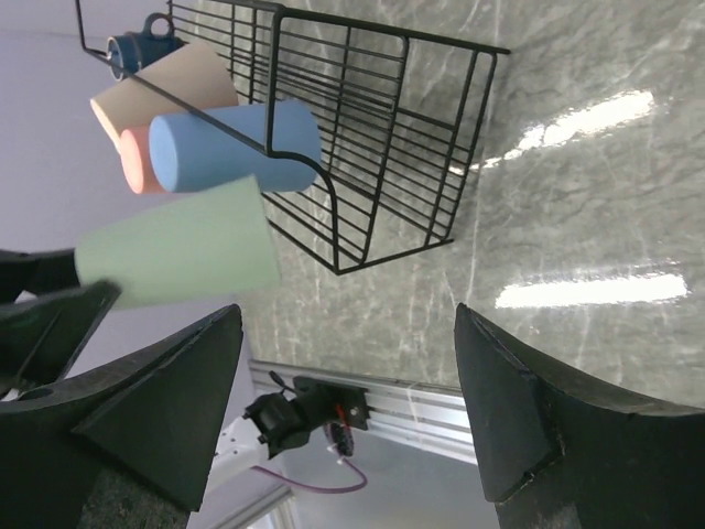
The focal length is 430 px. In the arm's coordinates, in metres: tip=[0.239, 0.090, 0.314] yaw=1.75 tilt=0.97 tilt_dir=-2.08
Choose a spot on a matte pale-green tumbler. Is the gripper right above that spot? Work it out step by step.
Matte pale-green tumbler: pixel (204, 245)
Where the gripper would land: (644, 204)
Gap right in the image ≈ -0.176 m
Gap up in the image ≈ -0.017 m
Image right, in the arm's axes = (cos(yaw), sin(yaw)) = (cos(1.75), sin(1.75)) = (-0.178, 0.984)
Image up, in the arm's axes = (-sin(yaw), cos(yaw)) = (-0.984, -0.178)
Move = gap right × image right + gap up × image up = -0.176 × (-0.178, 0.984) + (-0.017) × (-0.984, -0.178) = (0.048, -0.170) m
New position = tip + move = (0.239, 0.090) + (0.048, -0.170) = (0.287, -0.080) m
Length of the move = √(0.048² + (-0.170)²) = 0.177 m
Lined up (within 0.02 m)? 0.177 ≥ 0.02, so no
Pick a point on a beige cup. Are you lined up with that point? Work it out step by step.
Beige cup: pixel (192, 72)
Where the gripper would land: (644, 204)
Gap right in the image ≈ -0.367 m
Gap up in the image ≈ 0.109 m
Image right, in the arm's axes = (cos(yaw), sin(yaw)) = (cos(1.75), sin(1.75)) = (-0.178, 0.984)
Image up, in the arm's axes = (-sin(yaw), cos(yaw)) = (-0.984, -0.178)
Move = gap right × image right + gap up × image up = -0.367 × (-0.178, 0.984) + 0.109 × (-0.984, -0.178) = (-0.042, -0.381) m
New position = tip + move = (0.239, 0.090) + (-0.042, -0.381) = (0.197, -0.291) m
Length of the move = √((-0.042)² + (-0.381)²) = 0.383 m
Lined up (within 0.02 m)? 0.383 ≥ 0.02, so no
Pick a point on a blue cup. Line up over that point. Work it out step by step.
Blue cup: pixel (194, 157)
Where the gripper would land: (644, 204)
Gap right in the image ≈ -0.236 m
Gap up in the image ≈ 0.037 m
Image right, in the arm's axes = (cos(yaw), sin(yaw)) = (cos(1.75), sin(1.75)) = (-0.178, 0.984)
Image up, in the arm's axes = (-sin(yaw), cos(yaw)) = (-0.984, -0.178)
Move = gap right × image right + gap up × image up = -0.236 × (-0.178, 0.984) + 0.037 × (-0.984, -0.178) = (0.006, -0.239) m
New position = tip + move = (0.239, 0.090) + (0.006, -0.239) = (0.245, -0.149) m
Length of the move = √(0.006² + (-0.239)²) = 0.239 m
Lined up before the move (within 0.02 m)? 0.239 ≥ 0.02, so no
